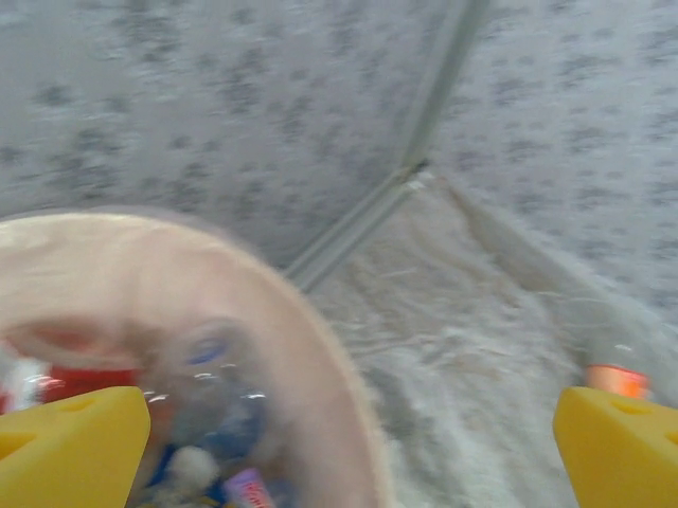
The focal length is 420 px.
Suppose you drive the end effector forward by 42mm. Would you still come up short of the bin at pixel (318, 360)? True or false?
=> True.
how far left-right is the bin at pixel (318, 360) relative to the hand
Use mm.
=> Left: 15mm.
